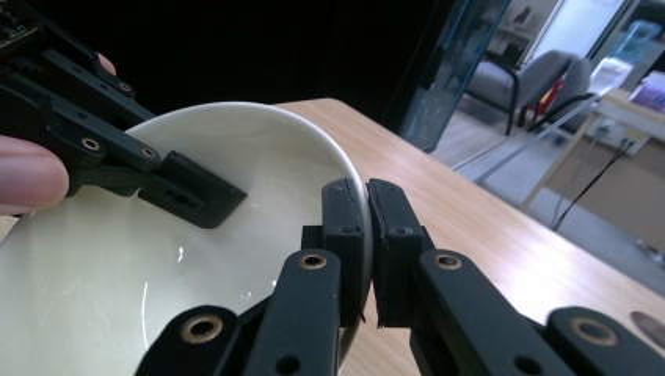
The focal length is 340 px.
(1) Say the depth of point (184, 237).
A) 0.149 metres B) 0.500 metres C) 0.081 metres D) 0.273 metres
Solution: A
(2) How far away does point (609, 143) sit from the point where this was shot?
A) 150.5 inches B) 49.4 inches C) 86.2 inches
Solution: B
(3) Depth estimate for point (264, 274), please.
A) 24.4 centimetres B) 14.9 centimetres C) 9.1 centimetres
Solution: B
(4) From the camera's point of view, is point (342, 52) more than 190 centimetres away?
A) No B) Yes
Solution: A
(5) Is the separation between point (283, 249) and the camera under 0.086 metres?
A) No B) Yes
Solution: A
